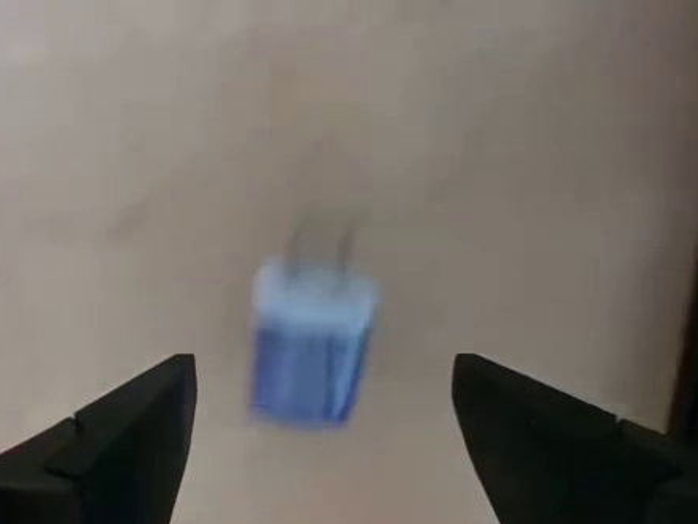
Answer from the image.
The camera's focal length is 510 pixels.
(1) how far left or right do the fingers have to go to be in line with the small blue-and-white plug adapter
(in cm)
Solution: left by 0.1
